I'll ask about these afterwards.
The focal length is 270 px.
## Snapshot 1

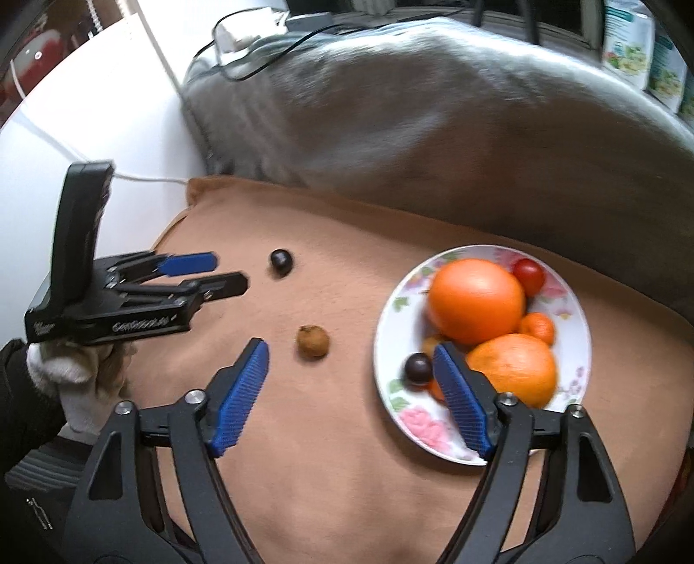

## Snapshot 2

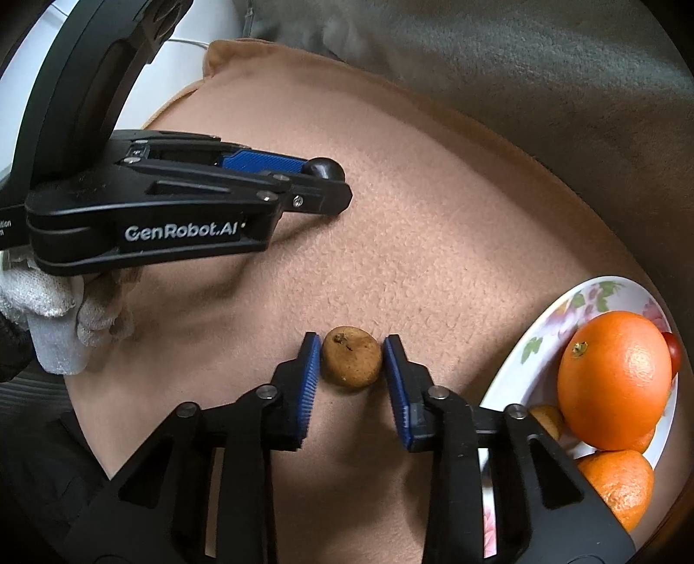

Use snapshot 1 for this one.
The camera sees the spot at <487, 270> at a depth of 0.17 metres.
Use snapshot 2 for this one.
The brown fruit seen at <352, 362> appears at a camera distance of 0.11 metres.
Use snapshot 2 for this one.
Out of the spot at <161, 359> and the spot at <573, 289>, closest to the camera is the spot at <573, 289>.
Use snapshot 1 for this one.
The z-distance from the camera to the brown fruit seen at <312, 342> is 0.22 metres.
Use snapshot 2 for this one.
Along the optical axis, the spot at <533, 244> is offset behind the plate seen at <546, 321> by 0.04 metres.
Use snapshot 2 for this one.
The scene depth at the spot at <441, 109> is 0.16 metres.
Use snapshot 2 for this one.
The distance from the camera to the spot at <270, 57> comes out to 0.21 metres.
